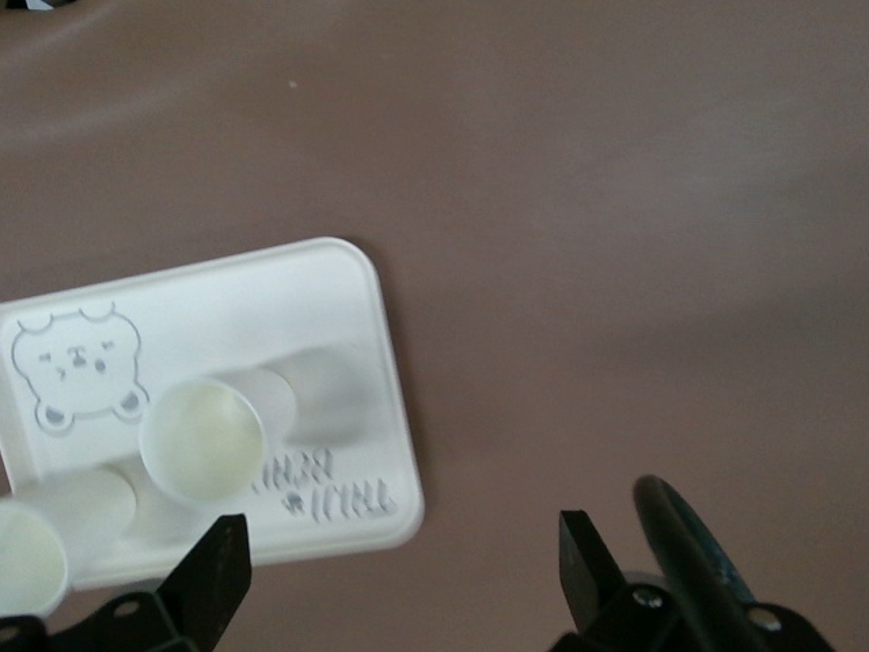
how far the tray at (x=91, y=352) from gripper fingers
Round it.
roughly 34cm
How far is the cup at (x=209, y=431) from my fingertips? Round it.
Something like 21cm.
